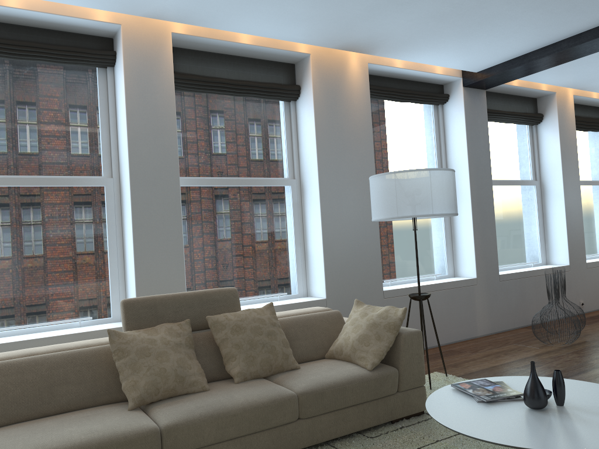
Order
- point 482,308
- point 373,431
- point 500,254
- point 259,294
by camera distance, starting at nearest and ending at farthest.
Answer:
1. point 373,431
2. point 259,294
3. point 482,308
4. point 500,254

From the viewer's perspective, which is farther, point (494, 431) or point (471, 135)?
point (471, 135)

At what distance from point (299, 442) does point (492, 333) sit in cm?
383

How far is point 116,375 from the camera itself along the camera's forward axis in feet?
9.83

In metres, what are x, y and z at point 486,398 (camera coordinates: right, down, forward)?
(0.90, 0.84, 2.50)

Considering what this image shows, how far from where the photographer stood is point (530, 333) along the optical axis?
5949 millimetres

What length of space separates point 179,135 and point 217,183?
0.54 m

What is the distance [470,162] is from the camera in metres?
6.01

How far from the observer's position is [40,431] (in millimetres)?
2529

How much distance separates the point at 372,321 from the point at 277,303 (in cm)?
138

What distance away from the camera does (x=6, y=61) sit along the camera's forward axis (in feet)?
12.9

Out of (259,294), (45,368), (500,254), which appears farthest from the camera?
(500,254)

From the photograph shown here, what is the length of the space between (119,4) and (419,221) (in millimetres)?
3845

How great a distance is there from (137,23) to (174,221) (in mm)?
1584

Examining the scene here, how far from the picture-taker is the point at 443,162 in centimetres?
625

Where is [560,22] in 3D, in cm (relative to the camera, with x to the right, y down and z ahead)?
(228, -177, 454)

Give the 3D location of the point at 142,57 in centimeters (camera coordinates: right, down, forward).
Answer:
(-124, -132, 410)

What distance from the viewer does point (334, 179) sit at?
4997 millimetres

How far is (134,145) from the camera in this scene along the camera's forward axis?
4.03m

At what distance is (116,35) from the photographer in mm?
4182

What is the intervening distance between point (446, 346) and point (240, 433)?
11.1 ft

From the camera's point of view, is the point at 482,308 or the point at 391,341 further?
the point at 482,308

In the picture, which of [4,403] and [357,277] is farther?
[357,277]
